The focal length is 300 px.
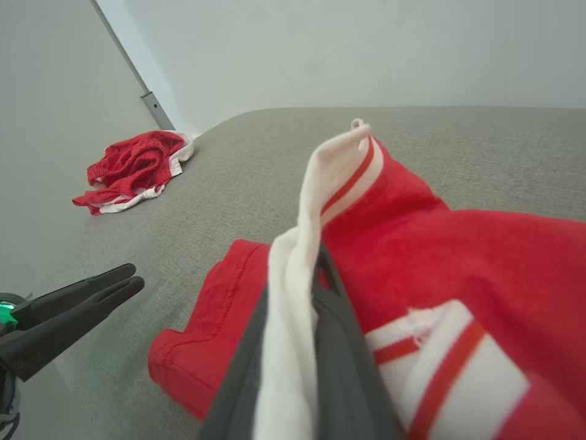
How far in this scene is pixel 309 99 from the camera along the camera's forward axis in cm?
69.0

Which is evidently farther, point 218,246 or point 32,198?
point 32,198

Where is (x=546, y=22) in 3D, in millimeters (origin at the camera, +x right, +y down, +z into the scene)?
(325, -255, 350)

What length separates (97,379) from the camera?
23.8 centimetres

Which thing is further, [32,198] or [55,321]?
[32,198]

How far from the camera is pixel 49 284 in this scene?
0.381 metres

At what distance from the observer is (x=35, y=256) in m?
0.861

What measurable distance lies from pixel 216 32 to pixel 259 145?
20.32 inches

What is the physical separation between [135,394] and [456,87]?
0.569m

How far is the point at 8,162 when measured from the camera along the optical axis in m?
0.829

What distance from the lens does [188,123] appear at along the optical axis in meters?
1.131

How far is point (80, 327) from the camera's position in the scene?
18.7 centimetres

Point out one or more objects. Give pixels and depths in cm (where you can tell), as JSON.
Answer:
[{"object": "red garment", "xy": [503, 275]}, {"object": "grey worktop", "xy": [533, 146], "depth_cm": 23.0}]

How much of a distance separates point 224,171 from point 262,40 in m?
0.448

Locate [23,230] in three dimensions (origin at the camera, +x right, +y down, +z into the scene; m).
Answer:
(-0.757, 0.030, 0.868)

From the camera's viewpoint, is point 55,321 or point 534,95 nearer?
point 55,321

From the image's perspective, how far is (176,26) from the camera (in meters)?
0.835

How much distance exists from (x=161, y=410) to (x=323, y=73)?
62.5 cm
